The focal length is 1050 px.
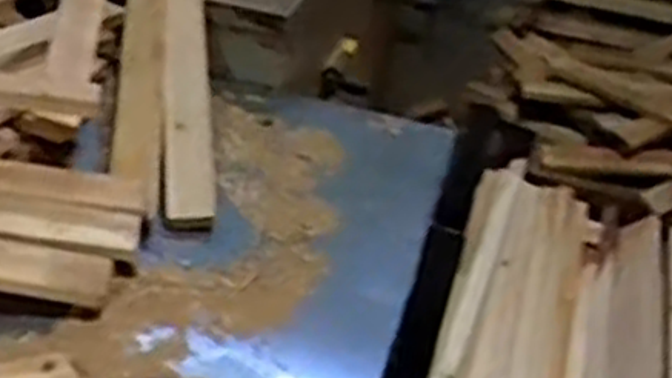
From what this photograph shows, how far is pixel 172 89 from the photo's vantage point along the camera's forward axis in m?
1.29

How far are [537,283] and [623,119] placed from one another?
1349mm

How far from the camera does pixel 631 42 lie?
2.79m

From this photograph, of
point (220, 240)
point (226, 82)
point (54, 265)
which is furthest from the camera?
point (226, 82)

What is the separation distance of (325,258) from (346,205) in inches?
5.11

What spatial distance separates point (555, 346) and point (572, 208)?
28.8 centimetres

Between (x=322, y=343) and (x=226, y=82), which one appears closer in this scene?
(x=322, y=343)

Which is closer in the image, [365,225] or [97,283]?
[97,283]

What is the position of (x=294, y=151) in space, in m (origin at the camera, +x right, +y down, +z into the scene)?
(-0.055, -0.049, 1.371)

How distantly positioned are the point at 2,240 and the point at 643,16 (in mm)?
2207

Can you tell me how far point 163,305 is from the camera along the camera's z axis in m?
1.03

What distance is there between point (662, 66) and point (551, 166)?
0.46 m

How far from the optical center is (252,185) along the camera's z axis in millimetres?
1262

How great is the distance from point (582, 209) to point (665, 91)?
121.1cm

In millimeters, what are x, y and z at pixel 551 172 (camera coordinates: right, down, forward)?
(493, -37, 2458)

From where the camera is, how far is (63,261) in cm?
100.1

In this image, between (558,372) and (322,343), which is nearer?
(322,343)

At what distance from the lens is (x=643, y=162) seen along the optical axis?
2.38m

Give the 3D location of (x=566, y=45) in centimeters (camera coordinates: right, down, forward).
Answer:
(60.9, -38.1, 284.3)

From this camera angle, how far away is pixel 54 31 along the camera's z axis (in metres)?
1.30

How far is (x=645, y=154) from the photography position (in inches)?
93.57

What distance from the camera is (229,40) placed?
1.50 meters

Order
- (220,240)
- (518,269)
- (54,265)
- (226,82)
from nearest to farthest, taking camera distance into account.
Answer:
(54,265)
(220,240)
(518,269)
(226,82)
